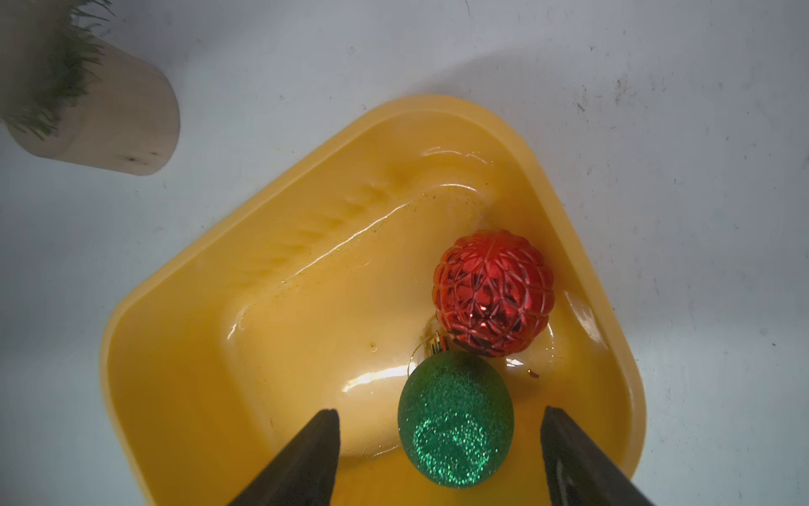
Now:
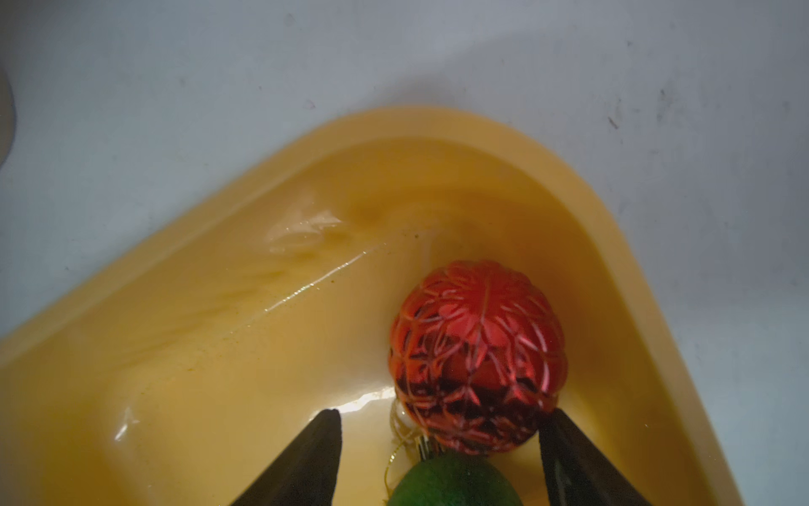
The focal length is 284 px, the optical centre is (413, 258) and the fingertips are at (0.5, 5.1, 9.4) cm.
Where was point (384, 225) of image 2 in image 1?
[411, 186]
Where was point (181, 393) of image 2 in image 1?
[268, 312]
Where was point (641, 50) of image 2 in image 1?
[601, 52]
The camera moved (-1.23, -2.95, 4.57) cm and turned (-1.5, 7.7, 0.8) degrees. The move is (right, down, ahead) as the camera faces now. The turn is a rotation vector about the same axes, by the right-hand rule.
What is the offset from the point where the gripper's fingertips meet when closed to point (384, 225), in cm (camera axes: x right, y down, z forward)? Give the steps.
In image 1: (411, 186)
Lens distortion: small, but non-square pixels can throw off triangulation
Depth by eye ~ 11.8 cm
Right of the camera = (x - centre x) * depth / focal length = (384 - 413) * 11.8 / 284 = -1.2 cm
Down from the camera = (y - centre y) * depth / focal length = (225 - 258) * 11.8 / 284 = -1.4 cm
Offset = (right, down, depth) - fingertips = (-1.2, -1.4, 11.8) - (0.5, 5.1, 9.4) = (-1.7, -6.5, 2.4) cm
Is that point where the fingertips would close? no
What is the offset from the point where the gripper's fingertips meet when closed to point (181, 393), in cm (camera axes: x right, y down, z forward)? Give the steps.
In image 1: (268, 312)
Lens distortion: small
Corrected for the turn = (268, 312) rotated by (1.5, -7.7, -0.8) degrees = (218, 311)
Shift in y = 311 - 393 = -82 px
Pixels from centre = 311 - 258 = 53 px
Depth = (focal length * move down - pixels from centre * move ahead) / shift = (284 * (-2.95) - 53 * 4.57) / (-82) = (-837.8 - 242.21) / (-82) = -1080.01 / (-82) = 13.2 cm
Right of the camera ~ -10.9 cm
Down from the camera ~ 5.9 cm
Offset = (right, down, depth) - fingertips = (-10.9, 5.9, 13.2) - (0.5, 5.1, 9.4) = (-11.4, 0.8, 3.8) cm
Is that point where the fingertips would close? no
